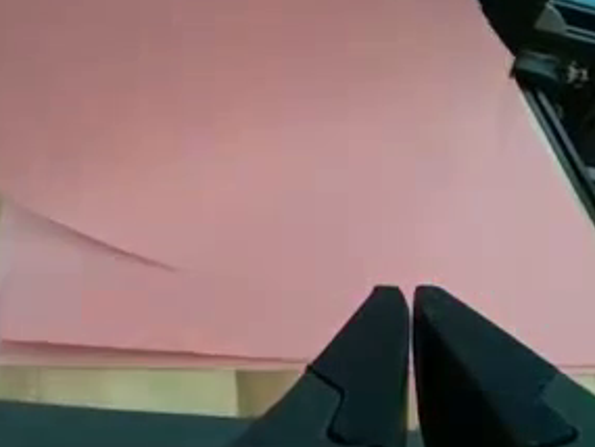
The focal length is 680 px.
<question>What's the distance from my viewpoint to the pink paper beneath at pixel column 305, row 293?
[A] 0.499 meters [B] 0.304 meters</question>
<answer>B</answer>
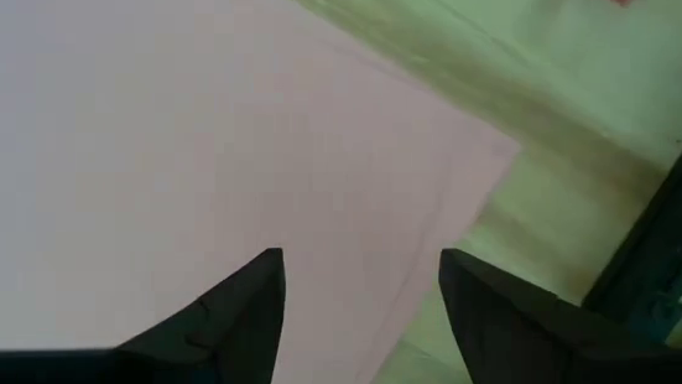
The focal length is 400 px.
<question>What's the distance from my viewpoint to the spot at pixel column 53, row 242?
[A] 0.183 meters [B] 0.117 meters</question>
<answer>A</answer>
